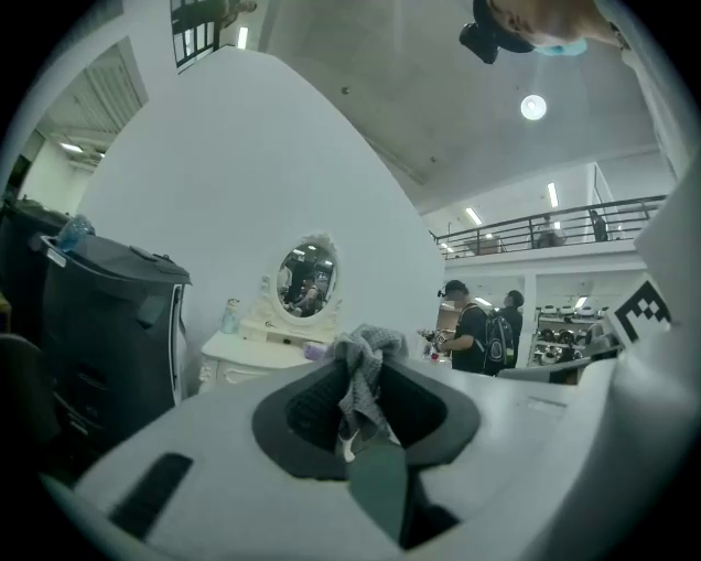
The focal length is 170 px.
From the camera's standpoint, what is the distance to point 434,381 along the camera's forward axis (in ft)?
0.22

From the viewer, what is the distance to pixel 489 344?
1064 mm

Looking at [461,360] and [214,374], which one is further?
[461,360]

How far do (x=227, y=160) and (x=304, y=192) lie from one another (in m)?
0.63

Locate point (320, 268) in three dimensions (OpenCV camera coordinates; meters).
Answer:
(-0.239, -0.095, 1.298)

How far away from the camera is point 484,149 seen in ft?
8.82

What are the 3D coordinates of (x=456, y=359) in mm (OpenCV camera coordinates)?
(909, 689, 1206)

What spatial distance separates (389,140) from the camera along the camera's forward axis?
3.68 m

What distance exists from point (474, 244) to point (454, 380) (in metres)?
4.64

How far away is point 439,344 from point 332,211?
1491mm

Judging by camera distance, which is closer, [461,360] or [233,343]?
[233,343]

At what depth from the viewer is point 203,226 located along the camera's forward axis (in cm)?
84.2

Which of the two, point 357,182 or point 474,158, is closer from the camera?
point 357,182

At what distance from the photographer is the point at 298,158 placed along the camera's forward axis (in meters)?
1.14

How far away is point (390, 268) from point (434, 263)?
0.80 meters

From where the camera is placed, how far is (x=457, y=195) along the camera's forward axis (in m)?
3.78

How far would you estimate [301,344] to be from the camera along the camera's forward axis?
3.671ft

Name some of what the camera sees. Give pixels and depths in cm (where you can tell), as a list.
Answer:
- mirror (305, 279)
- grey cloth (362, 367): 10.0 cm
